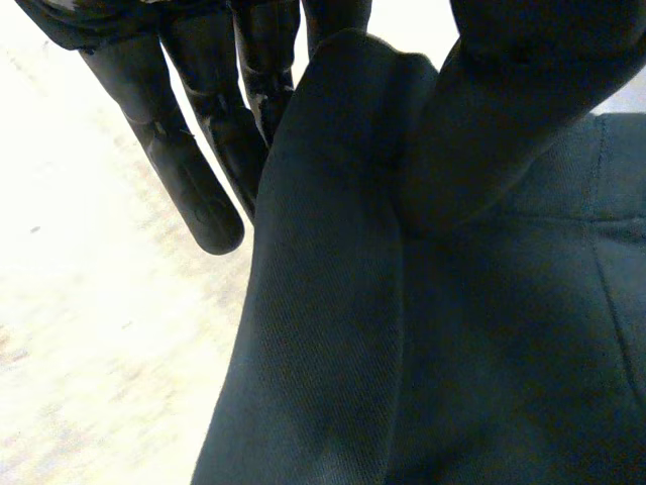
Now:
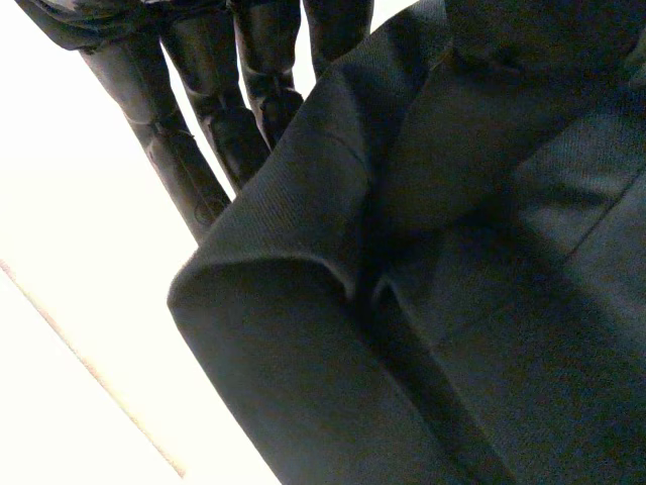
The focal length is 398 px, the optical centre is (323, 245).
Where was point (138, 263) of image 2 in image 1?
out of view
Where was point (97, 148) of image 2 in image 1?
out of view
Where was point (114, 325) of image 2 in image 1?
out of view
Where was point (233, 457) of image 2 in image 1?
out of view
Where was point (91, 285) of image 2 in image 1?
out of view
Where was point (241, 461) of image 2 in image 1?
out of view
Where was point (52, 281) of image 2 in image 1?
out of view
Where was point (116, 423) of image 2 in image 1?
out of view
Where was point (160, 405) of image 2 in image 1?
out of view
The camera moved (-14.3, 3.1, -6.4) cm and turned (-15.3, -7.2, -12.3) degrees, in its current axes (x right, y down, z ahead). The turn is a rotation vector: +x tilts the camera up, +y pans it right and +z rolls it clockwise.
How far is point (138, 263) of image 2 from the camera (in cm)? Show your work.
In image 1: out of view, so can't triangulate
Depth: about 59.5 cm
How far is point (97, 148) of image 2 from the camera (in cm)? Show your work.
In image 1: out of view, so can't triangulate
Depth: about 56.0 cm
